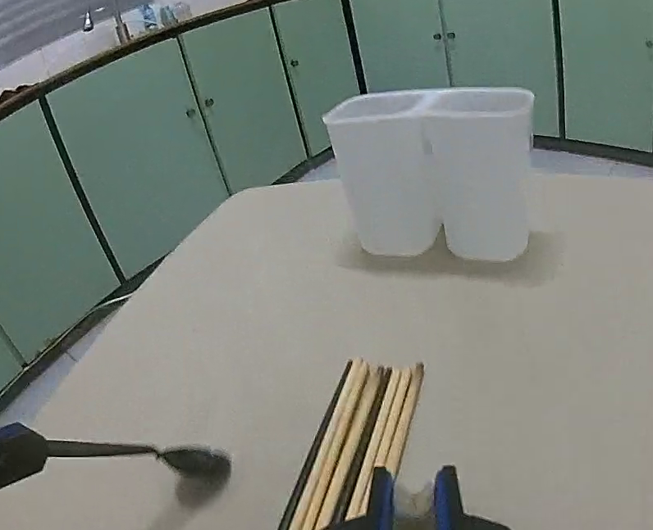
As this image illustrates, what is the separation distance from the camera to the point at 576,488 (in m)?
0.203

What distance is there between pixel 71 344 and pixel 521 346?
1.571 metres

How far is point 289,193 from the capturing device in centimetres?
59.4

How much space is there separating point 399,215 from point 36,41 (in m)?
2.005

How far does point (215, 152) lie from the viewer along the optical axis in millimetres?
1770

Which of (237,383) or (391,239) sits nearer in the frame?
(237,383)

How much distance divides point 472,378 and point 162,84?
5.191 feet

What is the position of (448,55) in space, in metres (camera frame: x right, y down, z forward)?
(0.461, -0.889, 1.926)

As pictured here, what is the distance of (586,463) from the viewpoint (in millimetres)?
213

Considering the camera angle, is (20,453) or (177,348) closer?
(20,453)

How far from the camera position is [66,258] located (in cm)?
145.7

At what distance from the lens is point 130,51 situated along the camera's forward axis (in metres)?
1.451

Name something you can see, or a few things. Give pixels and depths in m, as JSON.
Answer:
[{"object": "metal spoon", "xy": [198, 461], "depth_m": 0.279}]

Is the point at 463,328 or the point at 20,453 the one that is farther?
the point at 463,328

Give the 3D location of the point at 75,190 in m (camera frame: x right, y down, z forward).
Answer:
(-0.789, -0.263, 1.439)

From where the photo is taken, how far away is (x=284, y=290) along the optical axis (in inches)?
16.47

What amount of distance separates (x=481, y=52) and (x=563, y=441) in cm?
191.1

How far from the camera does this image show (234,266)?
1.570ft
